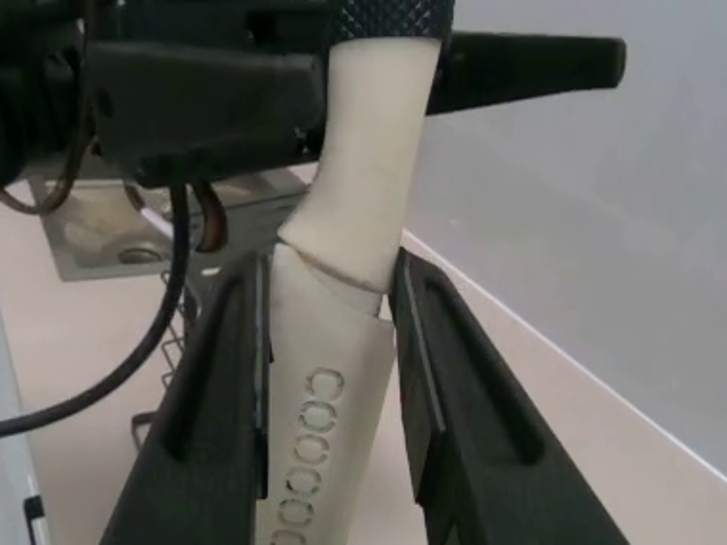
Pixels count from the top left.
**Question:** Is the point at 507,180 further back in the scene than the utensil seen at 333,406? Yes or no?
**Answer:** Yes

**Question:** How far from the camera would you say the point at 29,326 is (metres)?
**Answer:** It's about 0.608 m away.

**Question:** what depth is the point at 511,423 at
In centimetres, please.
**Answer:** That's 8.8 cm.

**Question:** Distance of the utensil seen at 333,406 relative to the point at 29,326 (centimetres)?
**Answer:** Around 59.7 cm.

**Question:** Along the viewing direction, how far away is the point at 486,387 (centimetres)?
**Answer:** Close to 9.4 cm.

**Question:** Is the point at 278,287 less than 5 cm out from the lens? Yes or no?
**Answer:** No

